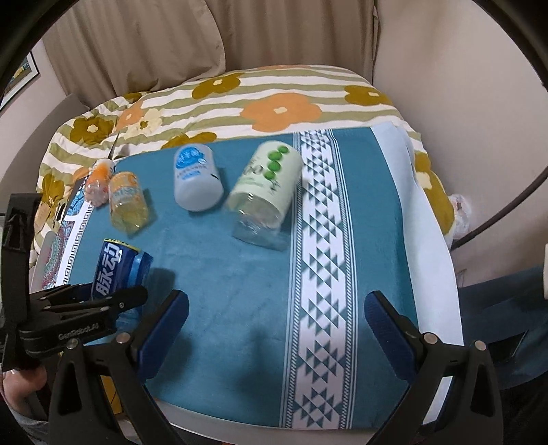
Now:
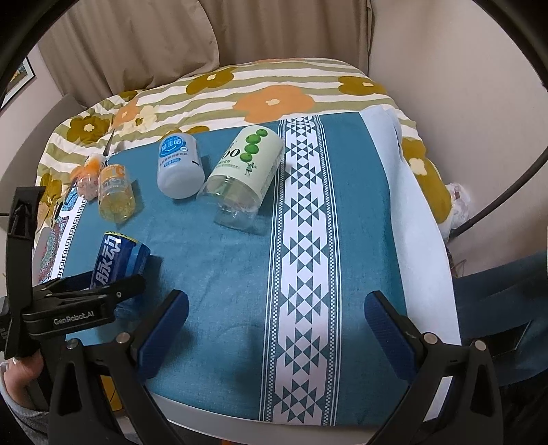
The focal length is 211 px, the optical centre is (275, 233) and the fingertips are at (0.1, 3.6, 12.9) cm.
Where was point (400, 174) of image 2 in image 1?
[413, 194]
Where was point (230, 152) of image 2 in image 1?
[252, 168]
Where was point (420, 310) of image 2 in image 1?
[430, 323]
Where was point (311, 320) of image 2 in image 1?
[329, 333]
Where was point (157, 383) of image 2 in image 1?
[169, 392]
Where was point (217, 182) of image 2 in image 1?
[239, 200]
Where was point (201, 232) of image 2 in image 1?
[219, 246]
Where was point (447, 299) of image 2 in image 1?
[453, 313]
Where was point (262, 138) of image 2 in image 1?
[284, 155]
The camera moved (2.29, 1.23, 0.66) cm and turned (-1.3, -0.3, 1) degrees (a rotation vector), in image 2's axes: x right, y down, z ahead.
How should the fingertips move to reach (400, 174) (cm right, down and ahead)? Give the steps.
Same point in image 1: (413, 194)
Lens distortion: too large to triangulate
Depth ≈ 17.8 cm
Right of the camera ≈ 12.6 cm
Down from the camera ≈ -6.0 cm
Offset = (right, down, depth) − fingertips = (12.6, -6.0, 17.8) − (0.1, 3.6, 12.9) = (12.5, -9.6, 4.9) cm
If I closed now, would that point be between the fingertips? no
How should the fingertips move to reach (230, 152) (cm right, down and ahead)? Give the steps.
Same point in image 1: (252, 168)
Lens distortion: too large to triangulate
Depth ≈ 20.3 cm
Right of the camera ≈ -4.6 cm
Down from the camera ≈ -8.5 cm
Offset = (right, down, depth) − fingertips = (-4.6, -8.5, 20.3) − (0.1, 3.6, 12.9) = (-4.7, -12.1, 7.4) cm
If I closed now, would that point be between the fingertips? no
